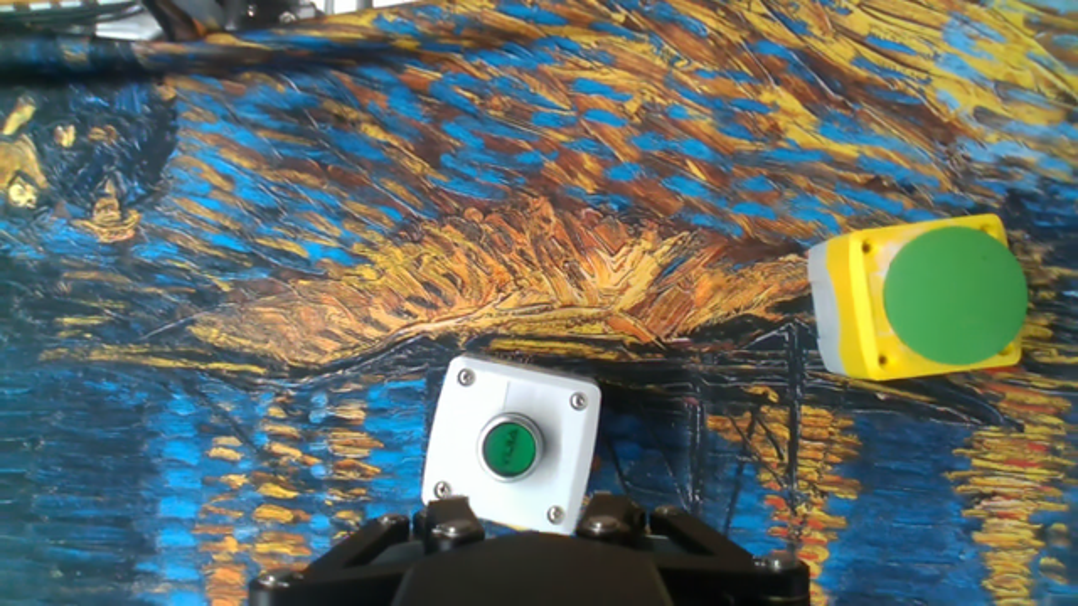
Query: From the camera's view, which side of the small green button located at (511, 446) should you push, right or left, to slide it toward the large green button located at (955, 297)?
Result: Left
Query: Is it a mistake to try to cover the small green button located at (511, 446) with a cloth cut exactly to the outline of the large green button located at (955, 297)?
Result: No
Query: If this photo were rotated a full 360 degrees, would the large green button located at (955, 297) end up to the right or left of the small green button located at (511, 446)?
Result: Right
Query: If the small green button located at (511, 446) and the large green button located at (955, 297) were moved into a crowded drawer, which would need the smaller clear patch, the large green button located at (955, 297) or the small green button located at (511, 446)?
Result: The small green button
